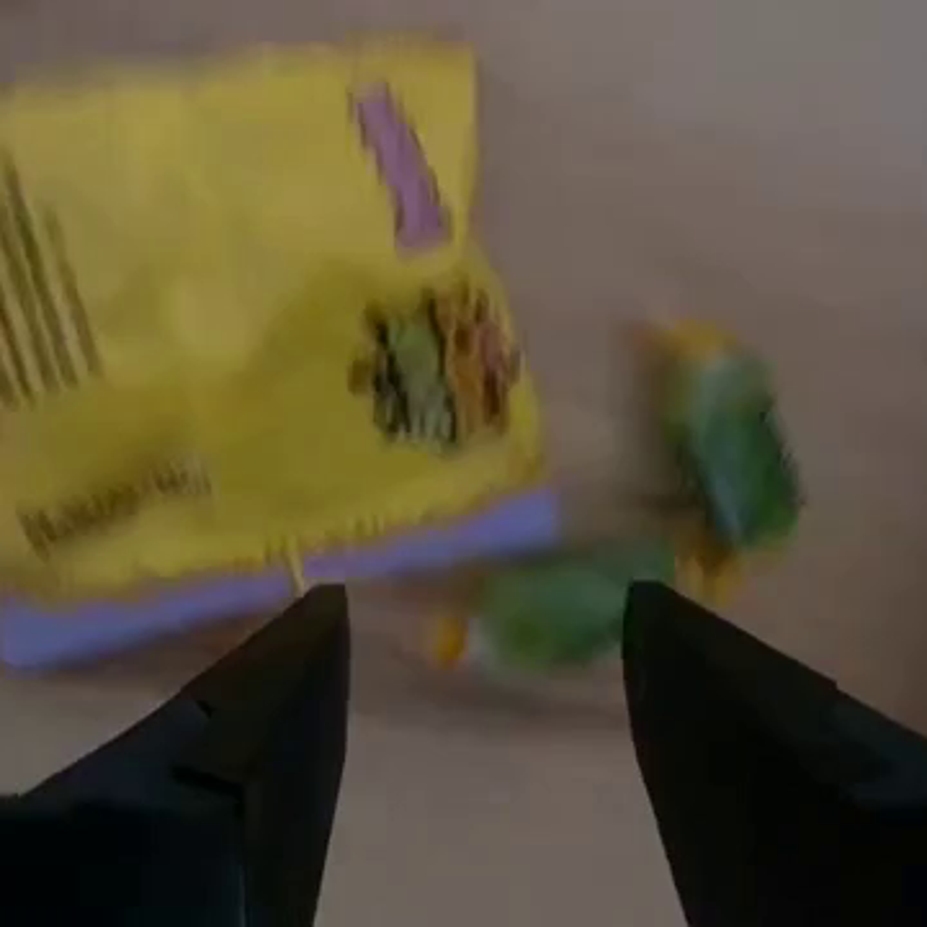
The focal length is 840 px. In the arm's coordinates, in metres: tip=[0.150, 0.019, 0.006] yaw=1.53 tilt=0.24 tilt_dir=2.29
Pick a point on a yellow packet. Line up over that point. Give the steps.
Yellow packet: at (199, 294)
Where the gripper would land: (449, 577)
Error right in the image ≈ -0.034 m
Error up in the image ≈ 0.041 m
Image right, in the arm's axes = (cos(yaw), sin(yaw)) = (cos(1.53), sin(1.53)) = (0.041, 0.999)
Image up, in the arm's axes = (-sin(yaw), cos(yaw)) = (-0.999, 0.041)
Move = error right × image right + error up × image up = -0.034 × (0.041, 0.999) + 0.041 × (-0.999, 0.041) = (-0.042, -0.032) m
Target = tip + move = (0.150, 0.019) + (-0.042, -0.032) = (0.108, -0.013) m
Length of the move = √((-0.042)² + (-0.032)²) = 0.053 m
Lined up already (within 0.02 m)? 0.053 ≥ 0.02, so no
